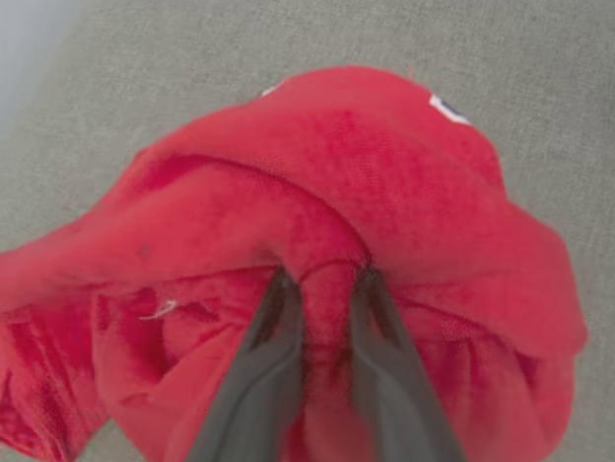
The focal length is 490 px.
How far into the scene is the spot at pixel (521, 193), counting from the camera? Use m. 0.226 meters
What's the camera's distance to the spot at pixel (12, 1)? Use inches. 18.2 inches
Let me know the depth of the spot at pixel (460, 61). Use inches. 10.1 inches
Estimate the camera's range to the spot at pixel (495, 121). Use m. 0.242 meters
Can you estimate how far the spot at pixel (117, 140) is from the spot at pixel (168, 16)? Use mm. 91 millimeters
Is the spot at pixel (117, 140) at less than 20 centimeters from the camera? no
